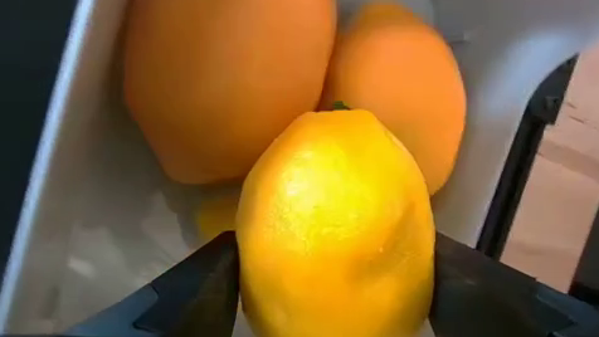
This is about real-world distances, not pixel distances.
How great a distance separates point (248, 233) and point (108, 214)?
0.092 metres

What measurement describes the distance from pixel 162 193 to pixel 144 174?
0.40 inches

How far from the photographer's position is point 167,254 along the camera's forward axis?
16.5 centimetres

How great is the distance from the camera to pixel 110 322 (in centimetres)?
6.1

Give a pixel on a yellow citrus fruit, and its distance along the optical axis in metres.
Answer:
(332, 243), 0.081 metres

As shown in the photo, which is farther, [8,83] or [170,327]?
[8,83]

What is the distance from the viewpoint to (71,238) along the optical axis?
6.07 inches

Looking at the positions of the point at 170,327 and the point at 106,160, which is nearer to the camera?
the point at 170,327

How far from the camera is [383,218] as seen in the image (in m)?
0.082

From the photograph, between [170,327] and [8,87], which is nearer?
[170,327]

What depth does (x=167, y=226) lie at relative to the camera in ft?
0.539

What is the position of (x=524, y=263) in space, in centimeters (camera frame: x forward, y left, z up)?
(25.1, -14.0, -5.9)

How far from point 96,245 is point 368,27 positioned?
130mm

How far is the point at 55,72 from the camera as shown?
15.2 centimetres

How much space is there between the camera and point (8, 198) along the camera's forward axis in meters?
0.152

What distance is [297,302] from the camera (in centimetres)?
8.3

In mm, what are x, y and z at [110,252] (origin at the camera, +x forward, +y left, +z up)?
(159, 74, -33)

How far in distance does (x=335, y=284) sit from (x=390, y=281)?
12 millimetres
